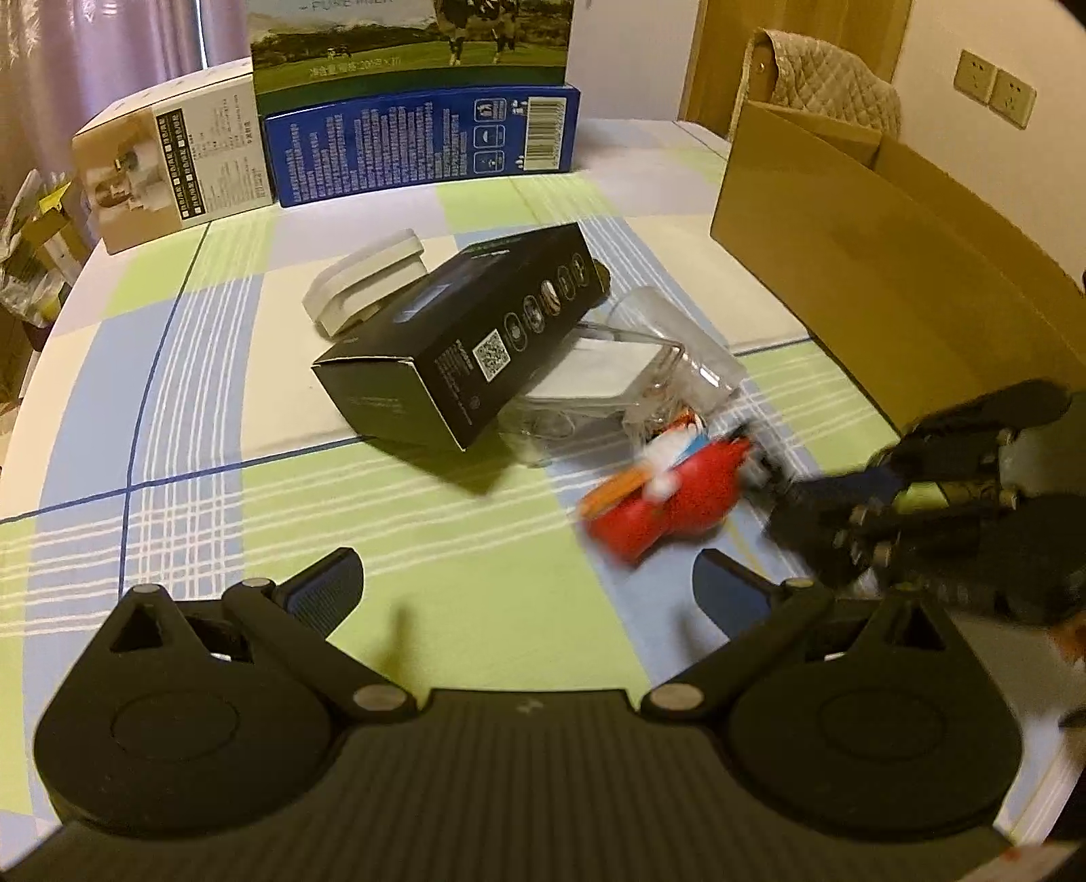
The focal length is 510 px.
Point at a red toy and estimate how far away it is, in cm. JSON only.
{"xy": [672, 503], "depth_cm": 19.4}
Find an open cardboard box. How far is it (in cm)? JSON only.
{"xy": [903, 272], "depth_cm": 22.8}
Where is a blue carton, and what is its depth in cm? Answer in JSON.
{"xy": [421, 143], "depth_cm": 38.6}
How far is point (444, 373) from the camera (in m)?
0.18
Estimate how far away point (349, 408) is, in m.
0.22
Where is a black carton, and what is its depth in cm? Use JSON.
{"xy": [462, 340], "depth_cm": 18.9}
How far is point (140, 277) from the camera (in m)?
0.32
